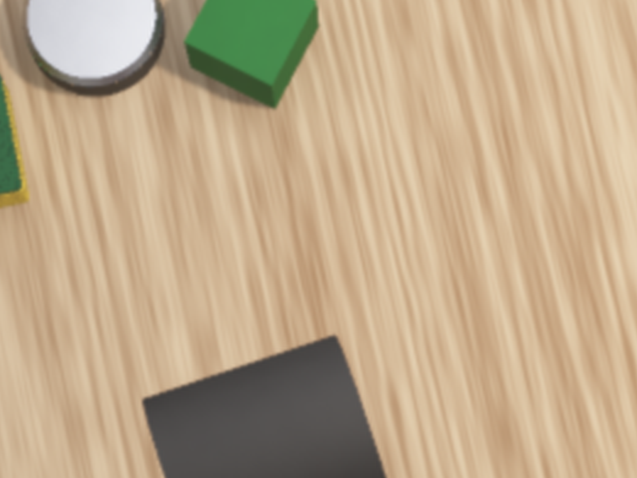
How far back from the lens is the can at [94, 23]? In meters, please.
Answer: 1.58
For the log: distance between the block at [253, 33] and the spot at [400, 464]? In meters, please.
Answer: 0.27
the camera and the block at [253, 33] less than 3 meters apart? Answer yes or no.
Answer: Yes.
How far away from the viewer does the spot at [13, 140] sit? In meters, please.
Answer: 1.56
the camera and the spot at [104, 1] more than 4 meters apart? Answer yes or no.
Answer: No.
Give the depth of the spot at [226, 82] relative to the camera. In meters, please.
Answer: 1.59
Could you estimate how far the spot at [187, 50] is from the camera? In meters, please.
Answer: 1.56
